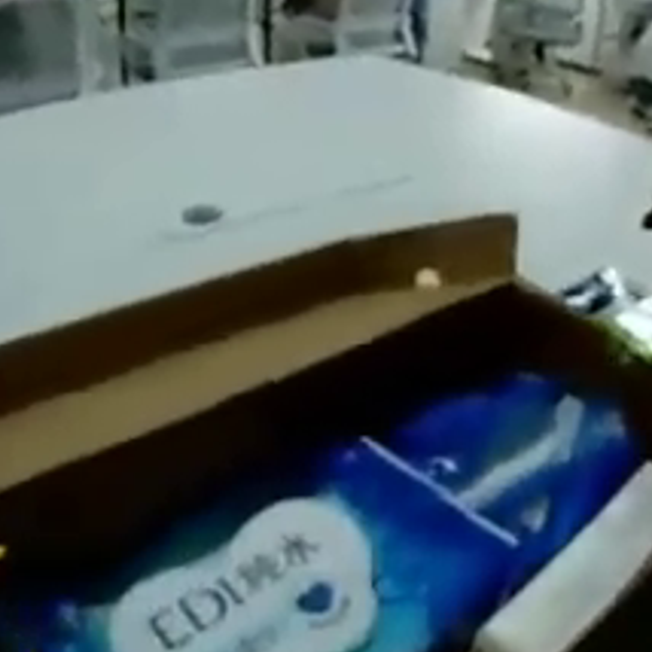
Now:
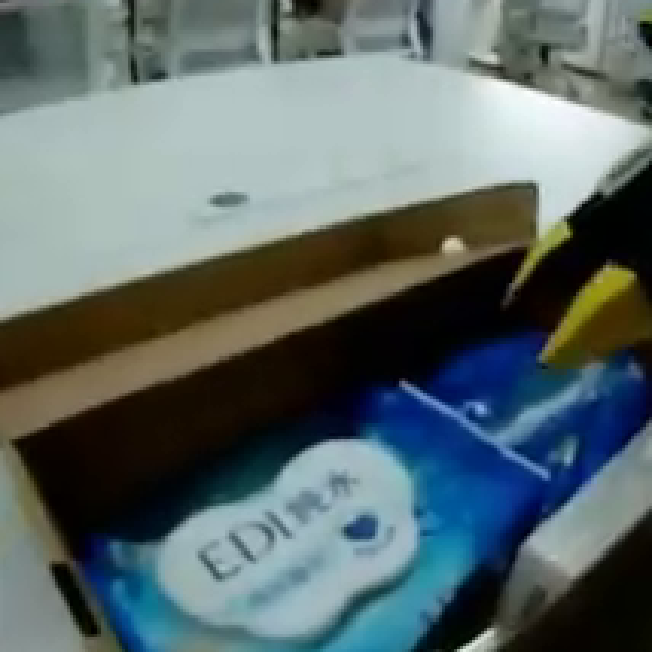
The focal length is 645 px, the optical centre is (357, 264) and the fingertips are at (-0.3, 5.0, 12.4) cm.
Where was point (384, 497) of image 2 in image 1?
[341, 564]
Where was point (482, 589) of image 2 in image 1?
out of view
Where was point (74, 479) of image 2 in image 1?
[28, 535]
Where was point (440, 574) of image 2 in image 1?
[396, 648]
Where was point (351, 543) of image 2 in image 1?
[305, 615]
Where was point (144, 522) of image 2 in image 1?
[97, 584]
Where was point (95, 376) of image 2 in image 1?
[56, 420]
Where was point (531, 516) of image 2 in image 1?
[496, 587]
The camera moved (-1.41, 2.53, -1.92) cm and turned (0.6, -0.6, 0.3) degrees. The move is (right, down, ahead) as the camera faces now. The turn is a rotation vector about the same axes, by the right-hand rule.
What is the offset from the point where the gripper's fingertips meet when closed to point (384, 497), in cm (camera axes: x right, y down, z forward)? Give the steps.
In image 1: (341, 564)
Lens distortion: too large to triangulate
Depth: about 25.5 cm
Right of the camera: about 1.1 cm
Down from the camera: about 9.6 cm
From the fingertips = (right, down, depth) - fingertips = (1.1, 9.6, 25.5) - (-0.3, 5.0, 12.4) = (1.4, 4.6, 13.1) cm
Between the fingers? no
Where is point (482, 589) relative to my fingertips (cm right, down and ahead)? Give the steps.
In image 1: out of view, so can't triangulate
Depth: about 22.7 cm
Right of the camera: about 4.9 cm
Down from the camera: about 12.7 cm
From the fingertips = (right, down, depth) - fingertips = (4.9, 12.7, 22.7) - (-0.3, 5.0, 12.4) = (5.2, 7.7, 10.3) cm
Between the fingers? no
